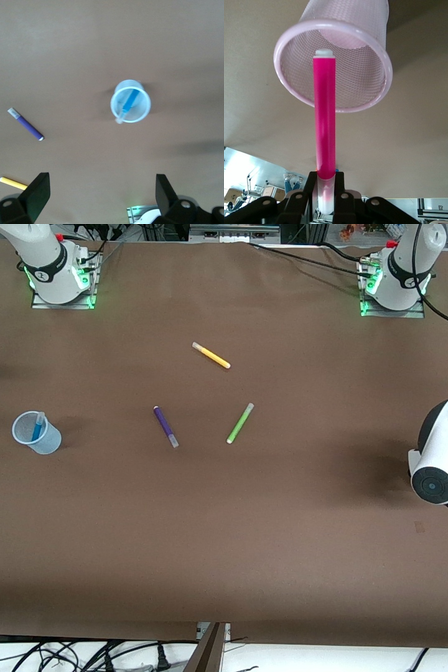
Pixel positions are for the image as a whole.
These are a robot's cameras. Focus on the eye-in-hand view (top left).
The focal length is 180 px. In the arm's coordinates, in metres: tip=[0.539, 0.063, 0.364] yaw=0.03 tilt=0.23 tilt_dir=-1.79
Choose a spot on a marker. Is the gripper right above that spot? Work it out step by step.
Marker: pixel (129, 102)
Going straight down, the gripper lands at: (118, 90)
Gap right in the picture ≈ 0.029 m
Gap up in the picture ≈ -0.017 m
Picture right, in the arm's axes = (cos(yaw), sin(yaw)) = (cos(0.03), sin(0.03)) = (1.000, 0.030)
Picture up, in the arm's axes = (-sin(yaw), cos(yaw)) = (-0.030, 1.000)
Move = gap right * picture right + gap up * picture up = 0.029 * (1.000, 0.030) + (-0.017) * (-0.030, 1.000) = (0.030, -0.016) m
Target = tip + move = (0.539, 0.063) + (0.030, -0.016) = (0.569, 0.047) m
Length of the move = sqrt(0.030^2 + (-0.016)^2) = 0.034 m
Lined up (within 0.02 m)? 0.034 >= 0.02, so no
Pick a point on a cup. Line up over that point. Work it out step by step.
Cup: pixel (142, 112)
Going straight down, the gripper lands at: (118, 90)
Gap right in the picture ≈ 0.061 m
Gap up in the picture ≈ -0.041 m
Picture right, in the arm's axes = (cos(yaw), sin(yaw)) = (cos(0.03), sin(0.03)) = (1.000, 0.030)
Picture up, in the arm's axes = (-sin(yaw), cos(yaw)) = (-0.030, 1.000)
Move = gap right * picture right + gap up * picture up = 0.061 * (1.000, 0.030) + (-0.041) * (-0.030, 1.000) = (0.062, -0.039) m
Target = tip + move = (0.539, 0.063) + (0.062, -0.039) = (0.601, 0.024) m
Length of the move = sqrt(0.062^2 + (-0.039)^2) = 0.073 m
Lined up before the move (within 0.02 m)? 0.073 >= 0.02, so no
